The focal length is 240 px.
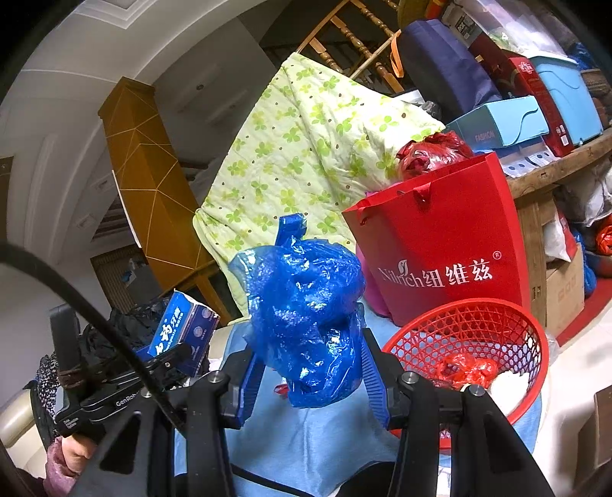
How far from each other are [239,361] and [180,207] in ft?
5.14

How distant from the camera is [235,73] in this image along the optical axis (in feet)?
6.96

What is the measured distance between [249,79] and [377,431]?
3667 millimetres

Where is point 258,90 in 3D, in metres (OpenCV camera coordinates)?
(-0.766, -2.664, 2.700)

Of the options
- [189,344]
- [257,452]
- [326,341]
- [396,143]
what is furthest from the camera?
[396,143]

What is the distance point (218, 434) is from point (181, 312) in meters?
0.22

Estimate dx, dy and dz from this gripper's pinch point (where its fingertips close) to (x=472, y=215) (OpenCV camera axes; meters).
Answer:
(0.220, -0.110, 0.128)

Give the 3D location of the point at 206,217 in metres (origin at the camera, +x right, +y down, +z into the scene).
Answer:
(-0.667, -0.335, 1.389)

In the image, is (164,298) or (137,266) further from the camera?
(137,266)

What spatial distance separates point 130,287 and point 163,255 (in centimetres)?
339.4

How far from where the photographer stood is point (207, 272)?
1.36 meters

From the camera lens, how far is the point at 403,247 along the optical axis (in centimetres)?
36.5

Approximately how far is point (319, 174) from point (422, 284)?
0.96 m

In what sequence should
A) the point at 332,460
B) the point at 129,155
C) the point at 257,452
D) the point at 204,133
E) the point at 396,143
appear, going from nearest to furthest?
the point at 332,460, the point at 257,452, the point at 396,143, the point at 129,155, the point at 204,133

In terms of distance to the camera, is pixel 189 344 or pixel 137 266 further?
pixel 137 266

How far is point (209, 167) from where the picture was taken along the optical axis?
369.2 centimetres

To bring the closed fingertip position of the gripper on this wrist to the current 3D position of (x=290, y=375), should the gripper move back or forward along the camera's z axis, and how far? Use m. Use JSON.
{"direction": "back", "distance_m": 0.033}

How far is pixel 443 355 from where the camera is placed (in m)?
0.34

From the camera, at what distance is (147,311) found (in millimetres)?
1157

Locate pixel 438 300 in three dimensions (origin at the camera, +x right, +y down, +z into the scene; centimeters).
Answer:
(23.0, 5.6, 37.5)

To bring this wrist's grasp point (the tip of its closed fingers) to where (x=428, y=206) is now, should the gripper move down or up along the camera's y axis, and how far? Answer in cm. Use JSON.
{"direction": "up", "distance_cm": 12.6}

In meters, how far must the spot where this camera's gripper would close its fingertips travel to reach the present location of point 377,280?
0.43

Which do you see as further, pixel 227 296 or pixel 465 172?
pixel 227 296

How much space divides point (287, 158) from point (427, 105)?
0.83 metres

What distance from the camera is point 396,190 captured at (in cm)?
46.3

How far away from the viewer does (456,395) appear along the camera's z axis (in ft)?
0.22

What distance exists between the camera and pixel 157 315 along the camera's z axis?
3.842 feet
